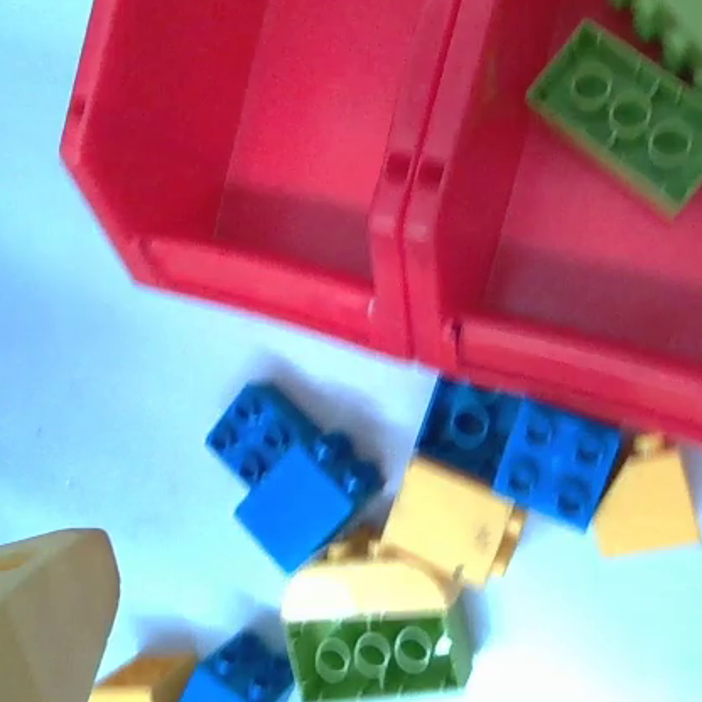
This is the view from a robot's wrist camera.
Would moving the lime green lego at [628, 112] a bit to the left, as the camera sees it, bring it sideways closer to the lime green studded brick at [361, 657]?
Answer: yes
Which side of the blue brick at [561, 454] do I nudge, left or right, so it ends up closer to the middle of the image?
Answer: right
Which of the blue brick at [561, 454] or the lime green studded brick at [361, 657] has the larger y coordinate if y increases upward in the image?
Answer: the blue brick
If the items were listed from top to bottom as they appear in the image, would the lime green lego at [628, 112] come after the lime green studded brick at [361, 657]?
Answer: no
